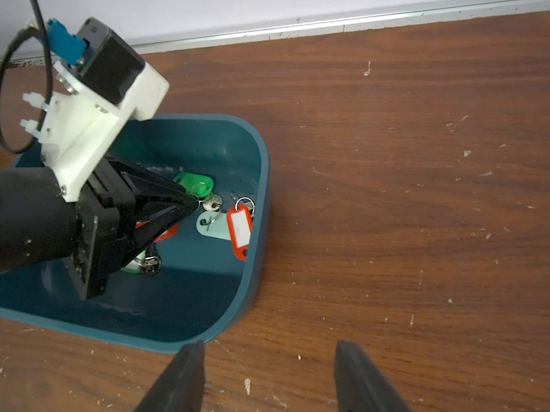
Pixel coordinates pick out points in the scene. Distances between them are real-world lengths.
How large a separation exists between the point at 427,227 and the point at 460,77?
16.3 centimetres

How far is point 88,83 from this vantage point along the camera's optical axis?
147 mm

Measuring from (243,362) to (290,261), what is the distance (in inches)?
3.23

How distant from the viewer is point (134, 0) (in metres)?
0.36

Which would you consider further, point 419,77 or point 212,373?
point 419,77

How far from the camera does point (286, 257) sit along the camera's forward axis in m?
0.25

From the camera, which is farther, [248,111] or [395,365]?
[248,111]

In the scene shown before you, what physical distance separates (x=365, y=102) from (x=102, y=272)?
28.3 centimetres

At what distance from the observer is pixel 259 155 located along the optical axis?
0.23 metres

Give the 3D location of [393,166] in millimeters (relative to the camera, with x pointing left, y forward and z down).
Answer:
(-107, 271, -34)

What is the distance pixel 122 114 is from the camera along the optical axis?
0.16m

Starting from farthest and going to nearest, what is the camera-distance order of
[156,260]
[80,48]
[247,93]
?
[247,93] → [156,260] → [80,48]

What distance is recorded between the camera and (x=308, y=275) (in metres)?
0.24

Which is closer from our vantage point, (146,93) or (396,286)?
(146,93)

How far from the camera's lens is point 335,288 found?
0.23 m

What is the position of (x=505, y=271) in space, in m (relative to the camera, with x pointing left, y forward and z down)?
(-0.167, 0.224, 0.044)

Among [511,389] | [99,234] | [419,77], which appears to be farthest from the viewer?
[419,77]

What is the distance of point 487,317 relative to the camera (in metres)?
0.21

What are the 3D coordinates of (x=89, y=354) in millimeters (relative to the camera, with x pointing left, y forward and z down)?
(165, 245, 122)

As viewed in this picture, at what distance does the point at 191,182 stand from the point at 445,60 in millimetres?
293

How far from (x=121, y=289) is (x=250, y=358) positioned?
0.14 meters

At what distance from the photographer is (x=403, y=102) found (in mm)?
301

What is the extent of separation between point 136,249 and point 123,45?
140 mm
